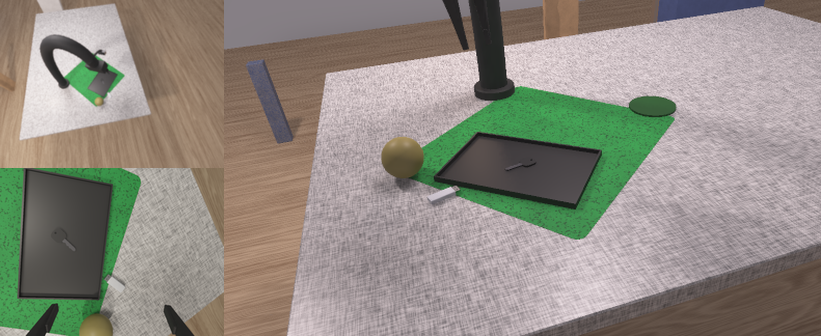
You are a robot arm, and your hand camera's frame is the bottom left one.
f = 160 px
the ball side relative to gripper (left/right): left
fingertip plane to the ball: 0.12 m
